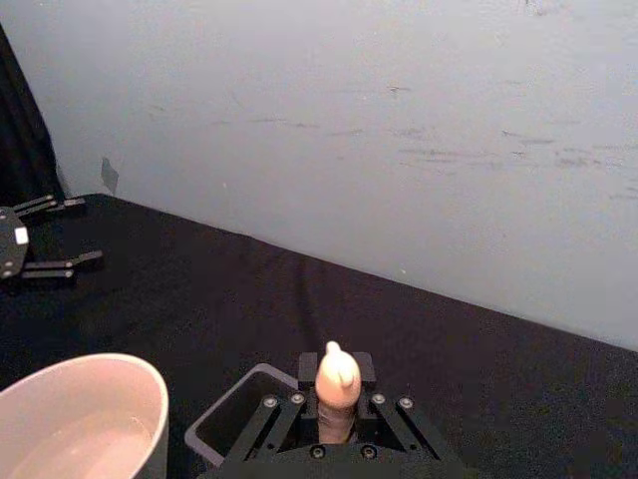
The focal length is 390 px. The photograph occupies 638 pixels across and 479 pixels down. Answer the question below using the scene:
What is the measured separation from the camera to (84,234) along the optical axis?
25.82 inches

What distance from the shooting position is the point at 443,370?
0.355 m

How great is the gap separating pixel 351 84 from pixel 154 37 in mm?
315

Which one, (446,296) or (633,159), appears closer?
(633,159)

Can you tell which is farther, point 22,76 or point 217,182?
point 22,76

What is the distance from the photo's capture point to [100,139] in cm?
73.5

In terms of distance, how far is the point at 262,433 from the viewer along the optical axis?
0.393 feet

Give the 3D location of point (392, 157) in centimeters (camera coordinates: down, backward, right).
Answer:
(-8.8, -41.7, 8.0)

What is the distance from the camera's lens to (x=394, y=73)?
1.237ft

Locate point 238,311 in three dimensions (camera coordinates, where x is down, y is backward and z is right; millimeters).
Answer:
(82, -446, -88)

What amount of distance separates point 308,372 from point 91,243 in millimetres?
596

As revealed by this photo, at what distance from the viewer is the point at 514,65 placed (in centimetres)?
31.9

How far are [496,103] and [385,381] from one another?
26.4 cm

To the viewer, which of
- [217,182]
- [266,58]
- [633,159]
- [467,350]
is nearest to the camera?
[633,159]

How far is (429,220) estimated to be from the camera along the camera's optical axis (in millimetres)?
424

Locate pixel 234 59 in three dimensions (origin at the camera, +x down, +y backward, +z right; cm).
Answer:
(-22.1, -47.8, -10.0)

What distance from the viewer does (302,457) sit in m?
0.097

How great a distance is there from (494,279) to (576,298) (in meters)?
0.074

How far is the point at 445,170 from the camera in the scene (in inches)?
15.37

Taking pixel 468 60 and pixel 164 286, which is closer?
pixel 468 60

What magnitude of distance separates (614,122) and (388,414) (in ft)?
1.004

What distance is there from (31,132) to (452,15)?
0.871 m

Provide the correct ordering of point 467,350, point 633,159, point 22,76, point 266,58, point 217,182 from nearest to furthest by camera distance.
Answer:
point 633,159
point 467,350
point 266,58
point 217,182
point 22,76
